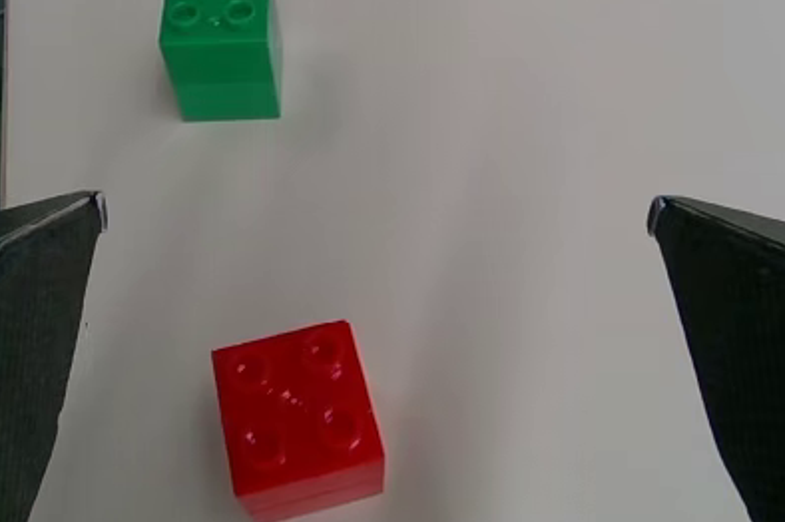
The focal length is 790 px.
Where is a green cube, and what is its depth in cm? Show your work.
Pixel: (220, 34)
Opposite edges: (160, 45), (273, 37)
Apparent size = √((273 − 160)² + (45 − 37)²) = 113 px
Real size ≈ 3.1 cm
Distance = focal length × real size / apparent size = 790 × 3.1 / 113 = 21.7 cm
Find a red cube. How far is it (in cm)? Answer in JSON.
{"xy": [295, 419], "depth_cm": 15.9}
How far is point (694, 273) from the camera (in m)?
0.092
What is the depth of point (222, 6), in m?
0.219
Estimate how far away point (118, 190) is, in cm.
23.2
